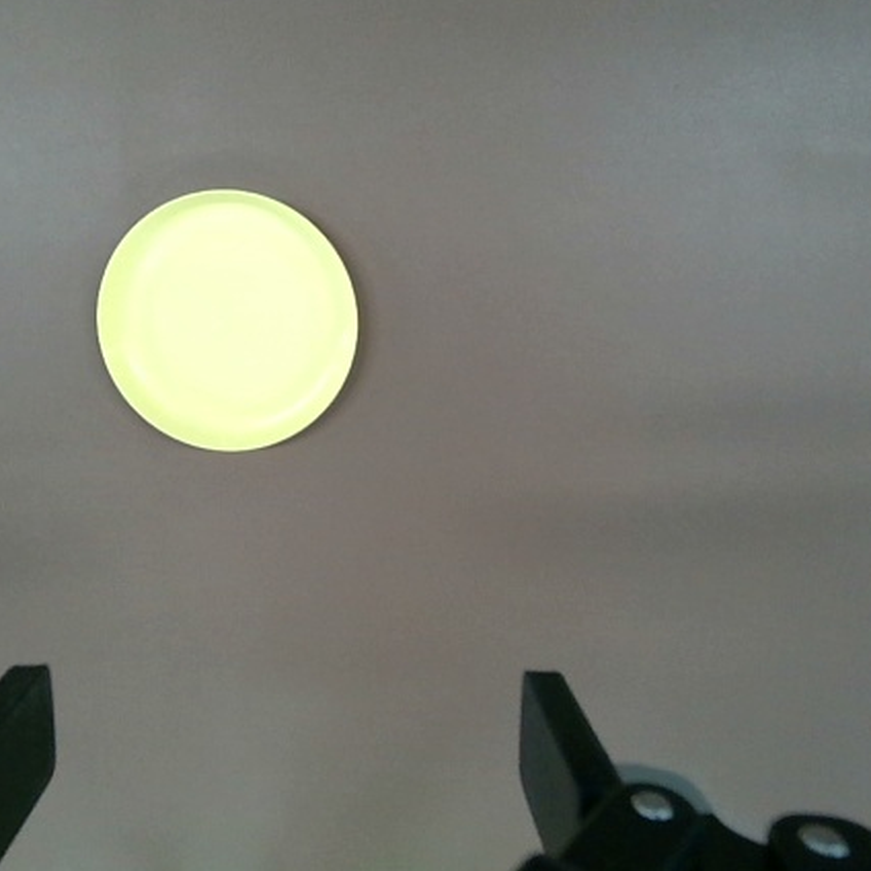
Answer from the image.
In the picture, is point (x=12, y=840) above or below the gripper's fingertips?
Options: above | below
below
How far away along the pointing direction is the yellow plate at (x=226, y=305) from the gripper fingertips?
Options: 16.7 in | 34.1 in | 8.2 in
16.7 in
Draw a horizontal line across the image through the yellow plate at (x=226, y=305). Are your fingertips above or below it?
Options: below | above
below
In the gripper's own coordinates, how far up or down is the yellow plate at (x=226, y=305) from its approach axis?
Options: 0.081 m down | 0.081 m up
0.081 m up
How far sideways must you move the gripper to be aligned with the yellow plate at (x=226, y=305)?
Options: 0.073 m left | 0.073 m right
0.073 m left
